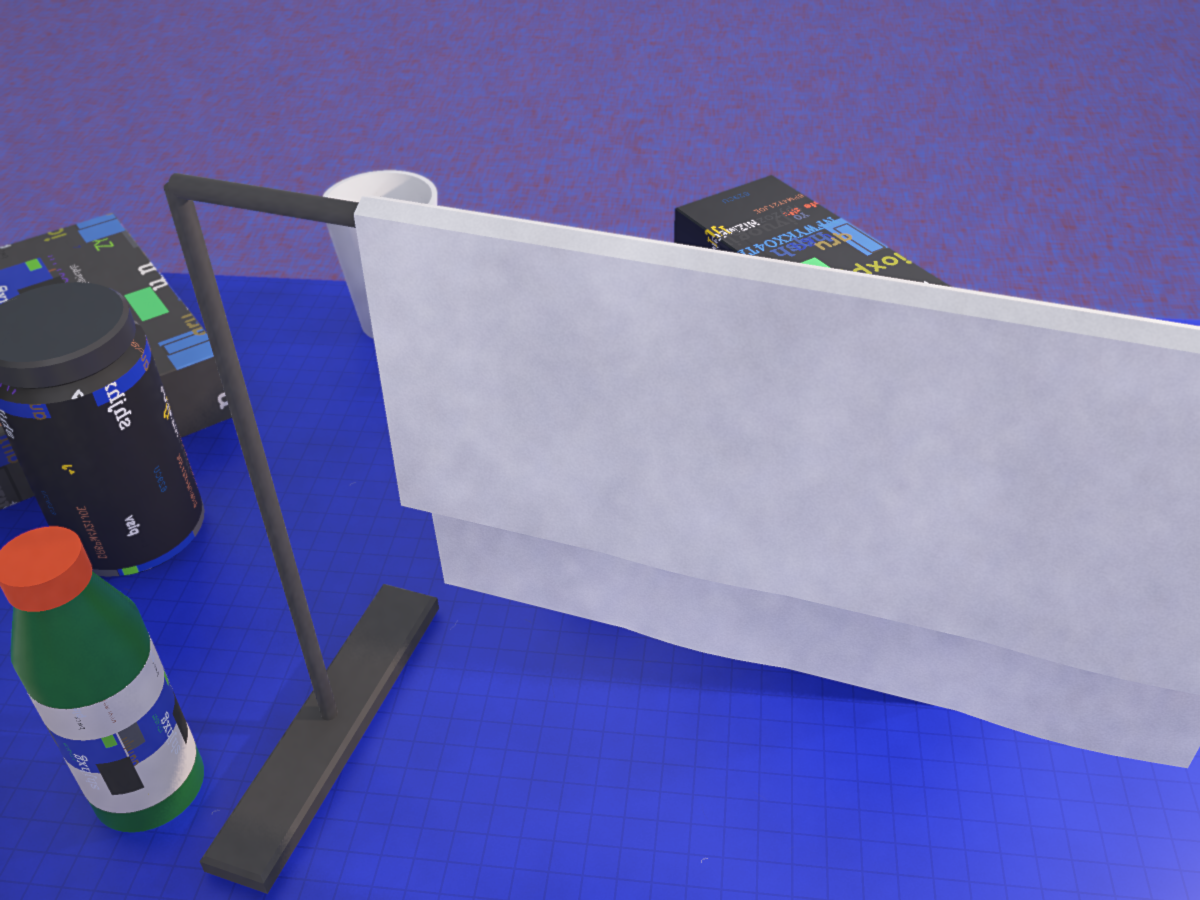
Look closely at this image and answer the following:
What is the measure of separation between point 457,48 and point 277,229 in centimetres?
93.8

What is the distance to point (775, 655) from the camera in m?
0.41

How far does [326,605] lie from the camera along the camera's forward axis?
588 millimetres

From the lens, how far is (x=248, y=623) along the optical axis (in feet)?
1.90

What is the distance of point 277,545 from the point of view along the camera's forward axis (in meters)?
0.45

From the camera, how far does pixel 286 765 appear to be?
50.3cm

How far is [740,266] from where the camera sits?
0.30 meters

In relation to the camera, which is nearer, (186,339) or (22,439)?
(22,439)

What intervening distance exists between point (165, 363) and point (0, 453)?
0.10 metres

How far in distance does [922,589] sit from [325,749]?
286mm

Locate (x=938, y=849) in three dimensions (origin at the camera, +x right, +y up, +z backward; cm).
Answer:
(13.9, -16.4, -47.8)

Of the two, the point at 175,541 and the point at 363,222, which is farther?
the point at 175,541

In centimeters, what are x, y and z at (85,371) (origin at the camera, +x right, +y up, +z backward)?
(-23.3, 3.6, -52.7)

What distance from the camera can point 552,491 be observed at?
0.37m

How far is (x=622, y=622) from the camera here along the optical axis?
428 millimetres

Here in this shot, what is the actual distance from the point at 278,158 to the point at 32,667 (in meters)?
2.29

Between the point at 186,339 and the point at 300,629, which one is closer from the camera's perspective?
the point at 300,629

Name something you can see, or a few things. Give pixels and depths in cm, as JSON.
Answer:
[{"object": "jar", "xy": [95, 426], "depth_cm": 54.1}]
